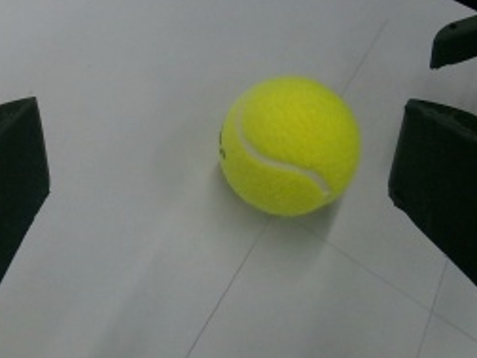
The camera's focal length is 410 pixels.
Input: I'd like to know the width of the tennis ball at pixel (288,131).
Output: 6.2cm
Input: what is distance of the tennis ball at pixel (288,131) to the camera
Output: 17.2cm
